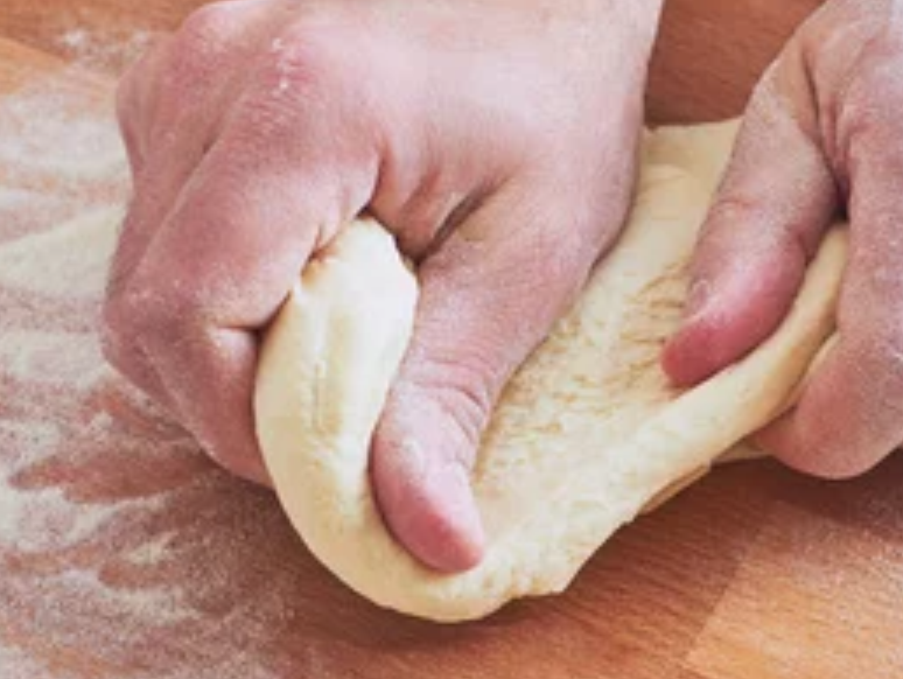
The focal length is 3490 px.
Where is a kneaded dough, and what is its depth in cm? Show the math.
Pixel: (544, 411)
Endpoints: (278, 488), (838, 285)
Size in pixels = √((838 - 278)² + (488 - 285)²) = 596 px
Actual size ≈ 15.5 cm
Depth = focal length · actual size / size in pixels = 3490 · 15.5 / 596 = 90.8 cm
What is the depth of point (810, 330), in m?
0.916
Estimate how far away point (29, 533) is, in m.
0.935
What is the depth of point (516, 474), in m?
0.917
